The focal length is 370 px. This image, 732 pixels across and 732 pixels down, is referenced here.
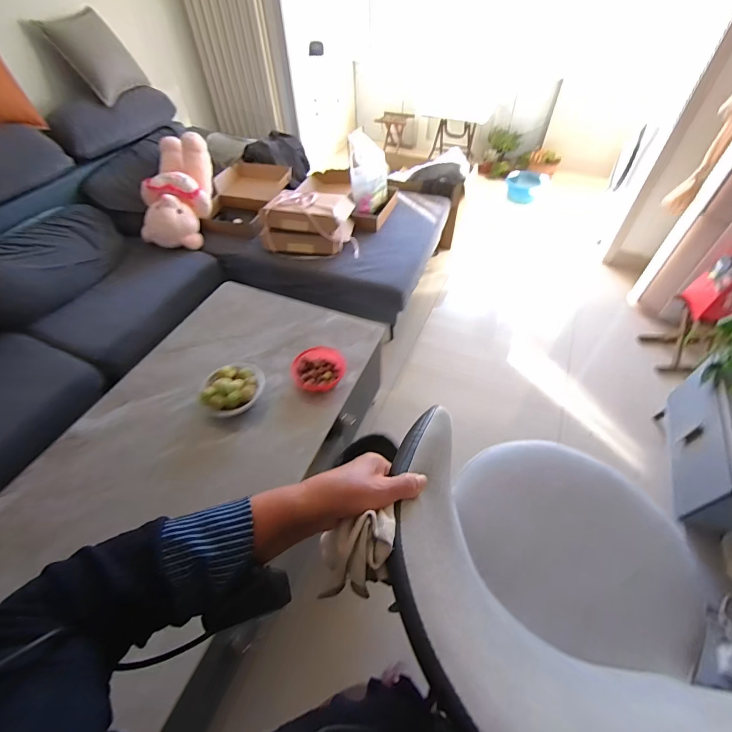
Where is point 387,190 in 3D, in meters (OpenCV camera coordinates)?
(0.118, -0.972, 2.034)

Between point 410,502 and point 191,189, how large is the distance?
203.2 cm

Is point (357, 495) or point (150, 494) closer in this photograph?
point (357, 495)

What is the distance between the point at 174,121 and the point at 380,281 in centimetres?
156.4

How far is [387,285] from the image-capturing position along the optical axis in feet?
6.062

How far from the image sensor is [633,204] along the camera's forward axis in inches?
86.07

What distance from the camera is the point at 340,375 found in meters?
1.236

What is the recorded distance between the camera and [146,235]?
1.823 m

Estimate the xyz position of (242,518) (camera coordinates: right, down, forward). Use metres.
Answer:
(-0.109, 0.134, 0.323)

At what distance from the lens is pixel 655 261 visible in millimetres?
2048

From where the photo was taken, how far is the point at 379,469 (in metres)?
0.384

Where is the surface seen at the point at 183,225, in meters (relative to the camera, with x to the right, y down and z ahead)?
(-0.900, -0.693, 1.810)

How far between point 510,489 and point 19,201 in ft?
7.285

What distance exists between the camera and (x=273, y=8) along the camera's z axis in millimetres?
2095

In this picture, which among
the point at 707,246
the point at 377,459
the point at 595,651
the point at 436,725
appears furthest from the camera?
the point at 707,246

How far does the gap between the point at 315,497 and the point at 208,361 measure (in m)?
1.149

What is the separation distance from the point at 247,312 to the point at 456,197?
148.9cm

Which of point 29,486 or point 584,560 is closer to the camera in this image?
point 584,560

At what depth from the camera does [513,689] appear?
292 millimetres

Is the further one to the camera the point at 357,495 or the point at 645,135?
the point at 645,135

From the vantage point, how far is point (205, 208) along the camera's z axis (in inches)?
75.40

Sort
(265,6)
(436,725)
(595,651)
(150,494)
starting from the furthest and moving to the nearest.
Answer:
1. (265,6)
2. (150,494)
3. (595,651)
4. (436,725)

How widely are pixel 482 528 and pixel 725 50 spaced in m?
2.337
